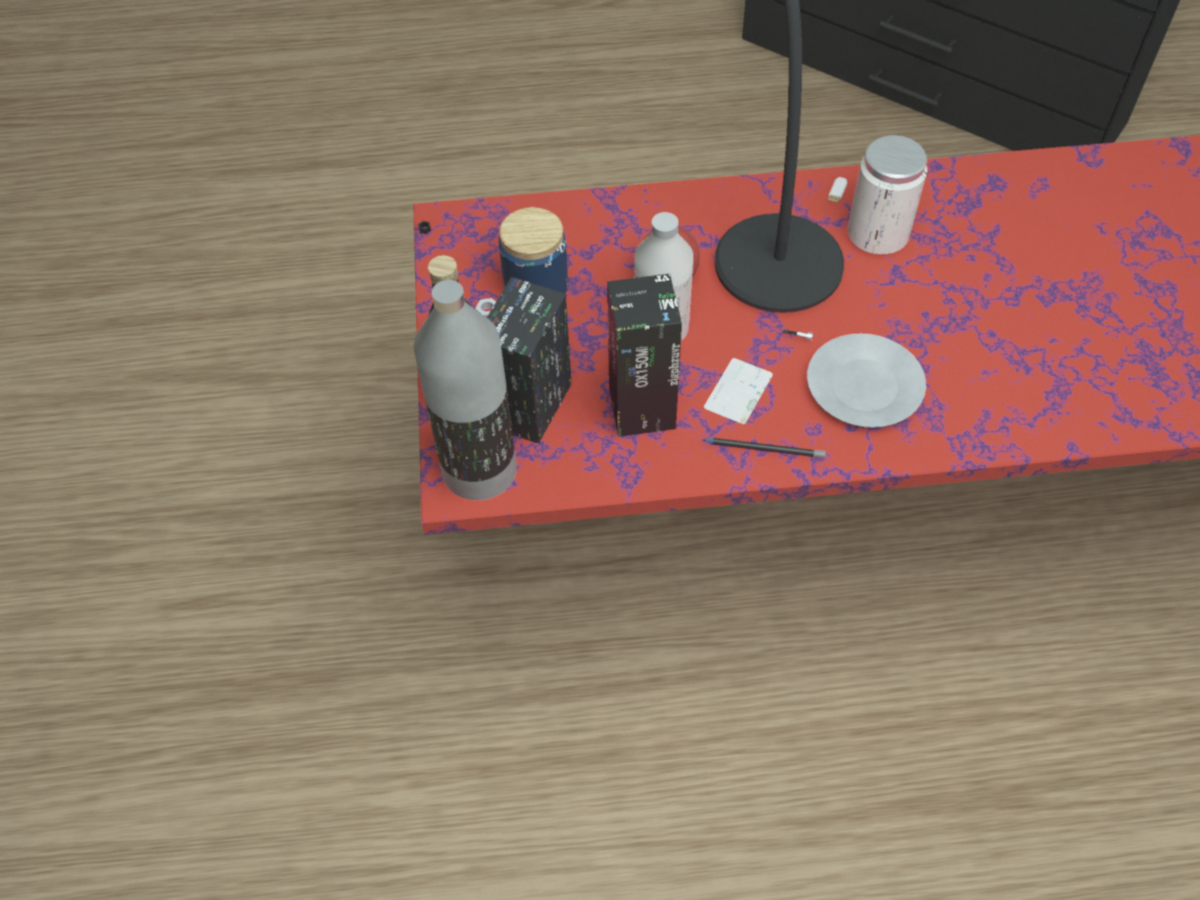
The camera sees the card near column 738, row 391 at a depth of 1.50 m.
As the crow flies, the card near column 738, row 391 to the plug near column 837, row 190 is 0.37 m.
Depth comparison of the plug near column 837, row 190 and the box near column 643, row 353: the farther is the plug.
